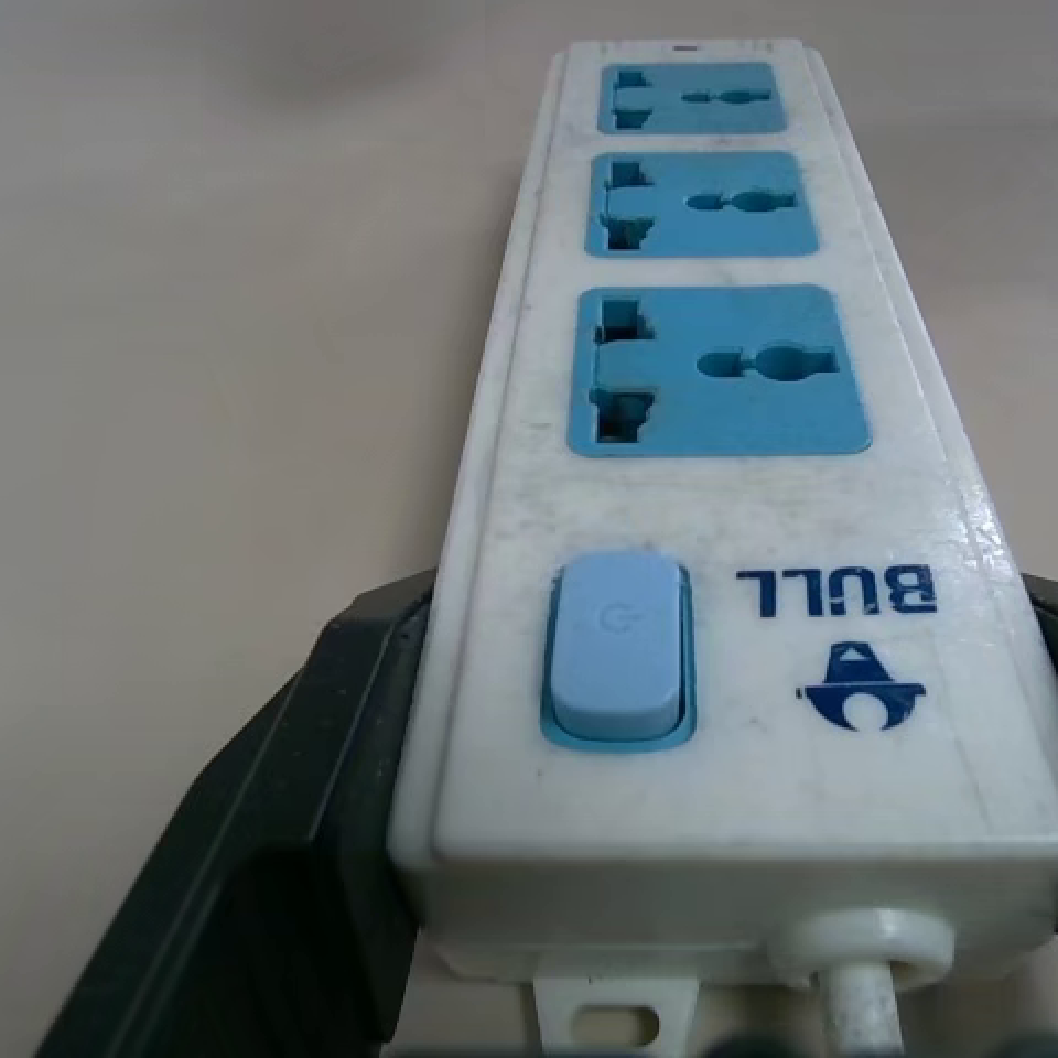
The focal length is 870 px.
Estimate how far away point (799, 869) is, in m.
0.066
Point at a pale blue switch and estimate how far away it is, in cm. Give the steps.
Location: (620, 649)
Edges: (552, 646), (679, 646)
Apparent size = 679 - 552 = 127 px
True size ≈ 1.1 cm
Depth = focal length * true size / apparent size = 870 * 1.1 / 127 = 7.5 cm
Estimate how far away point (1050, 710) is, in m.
0.072
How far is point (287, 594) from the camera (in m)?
0.119
